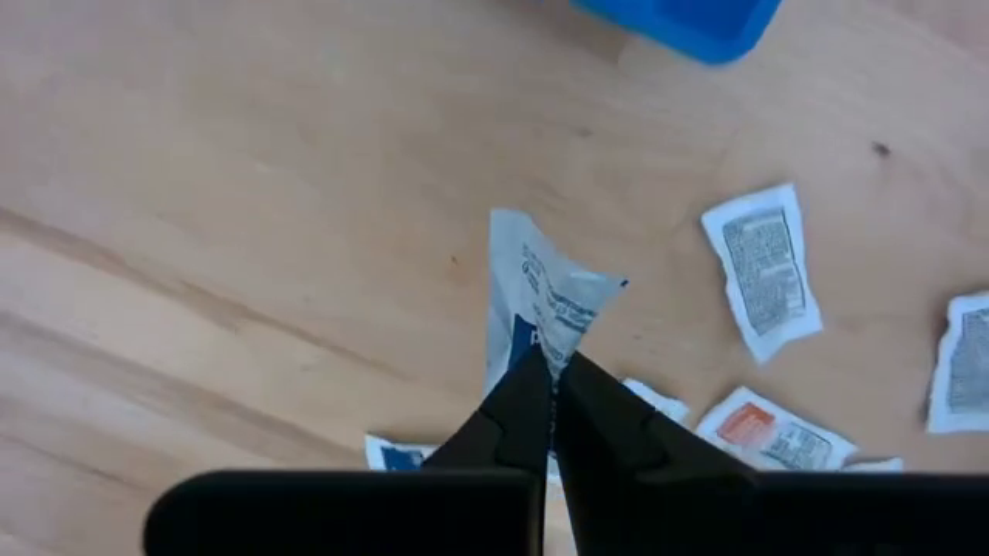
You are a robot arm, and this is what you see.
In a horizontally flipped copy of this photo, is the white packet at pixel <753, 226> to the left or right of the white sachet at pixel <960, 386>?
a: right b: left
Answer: a
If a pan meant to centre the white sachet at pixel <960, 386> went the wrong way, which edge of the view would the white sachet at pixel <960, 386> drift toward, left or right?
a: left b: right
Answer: b
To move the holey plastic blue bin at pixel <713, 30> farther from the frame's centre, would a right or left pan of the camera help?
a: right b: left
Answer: b
